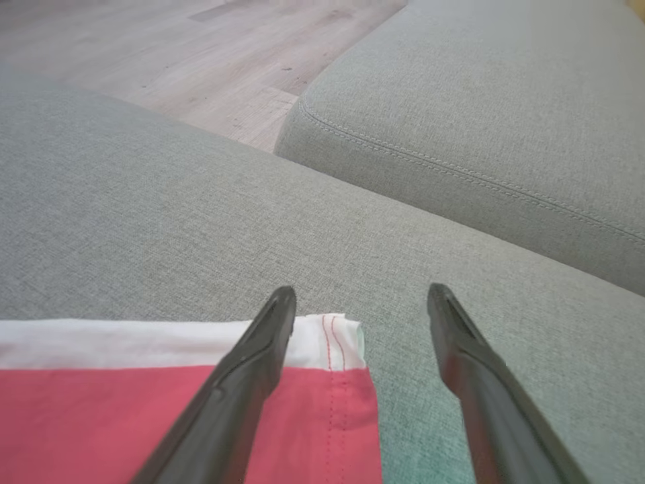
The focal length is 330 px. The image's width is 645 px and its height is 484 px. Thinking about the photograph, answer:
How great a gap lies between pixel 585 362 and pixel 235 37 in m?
1.575

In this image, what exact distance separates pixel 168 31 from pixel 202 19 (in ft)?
0.573

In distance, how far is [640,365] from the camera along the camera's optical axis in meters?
0.140

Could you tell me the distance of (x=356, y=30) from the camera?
1502mm

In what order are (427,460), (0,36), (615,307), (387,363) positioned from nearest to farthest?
(427,460)
(387,363)
(615,307)
(0,36)

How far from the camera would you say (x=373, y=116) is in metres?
0.358

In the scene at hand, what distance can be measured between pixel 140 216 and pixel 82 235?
0.092ft

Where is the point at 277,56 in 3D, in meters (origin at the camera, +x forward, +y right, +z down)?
(1.283, -0.163, -0.676)

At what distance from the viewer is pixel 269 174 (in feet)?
0.744

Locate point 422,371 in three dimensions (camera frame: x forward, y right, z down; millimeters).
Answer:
(133, 42, 55)

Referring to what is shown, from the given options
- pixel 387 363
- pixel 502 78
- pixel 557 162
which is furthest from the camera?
pixel 502 78

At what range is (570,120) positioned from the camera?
13.17 inches

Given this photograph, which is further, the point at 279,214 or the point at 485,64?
the point at 485,64

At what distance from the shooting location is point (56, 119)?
10.30 inches

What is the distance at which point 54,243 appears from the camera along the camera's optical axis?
0.174 metres

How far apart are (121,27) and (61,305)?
65.50 inches

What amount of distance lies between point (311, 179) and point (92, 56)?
1391 mm

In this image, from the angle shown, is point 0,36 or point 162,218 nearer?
point 162,218

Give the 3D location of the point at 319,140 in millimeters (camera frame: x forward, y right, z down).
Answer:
(380, -3, -112)

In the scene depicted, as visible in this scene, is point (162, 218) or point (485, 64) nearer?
point (162, 218)

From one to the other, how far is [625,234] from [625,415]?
0.769ft

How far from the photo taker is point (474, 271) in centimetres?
17.6

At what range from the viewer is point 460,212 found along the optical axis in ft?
1.113
